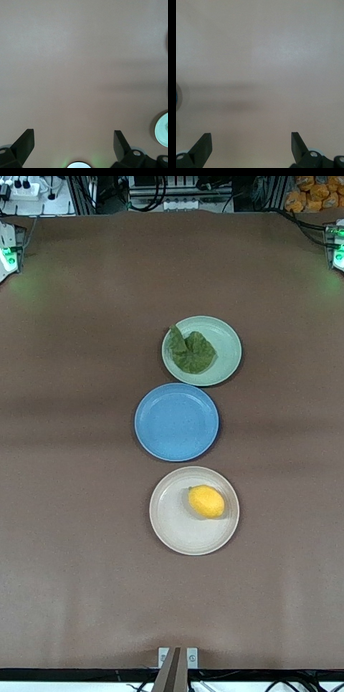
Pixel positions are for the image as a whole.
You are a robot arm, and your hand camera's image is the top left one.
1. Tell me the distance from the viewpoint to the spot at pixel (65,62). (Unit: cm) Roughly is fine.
Approximately 58 cm
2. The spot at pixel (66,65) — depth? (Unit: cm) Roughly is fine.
Approximately 59 cm
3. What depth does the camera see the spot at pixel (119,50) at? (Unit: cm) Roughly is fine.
Approximately 56 cm
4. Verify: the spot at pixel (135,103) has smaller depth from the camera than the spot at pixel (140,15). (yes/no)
No
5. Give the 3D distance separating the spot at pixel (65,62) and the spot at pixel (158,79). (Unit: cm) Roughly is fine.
Approximately 41 cm
